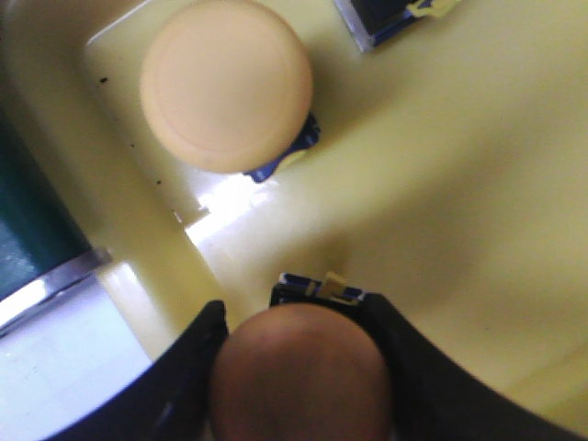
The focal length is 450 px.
[request] Which is the more faraway one, the point at x=265, y=313 or the point at x=54, y=175?
[reply] The point at x=54, y=175.
[request] Straight-line distance, the point at x=265, y=313 to the point at x=389, y=62? Write numbers in words.
[reply] One hundred seventeen millimetres.
[request] Need depth of the point at x=389, y=62 from the camera. Write numbers in words.
[reply] One hundred seventy-two millimetres.
[request] Depth-wise, which is further back, the point at x=469, y=188 or the point at x=283, y=367?
[reply] The point at x=469, y=188.
[request] Quick one: depth of the point at x=103, y=43? Write numbers in words.
[reply] One hundred seventy-seven millimetres.
[request] I'd like to know the distance between the point at x=103, y=43 and the point at x=283, y=367. Write numbers in words.
[reply] One hundred forty-nine millimetres.
[request] What's the distance from my viewpoint to the point at x=398, y=175? Write numbers in words.
[reply] One hundred seventy-five millimetres.
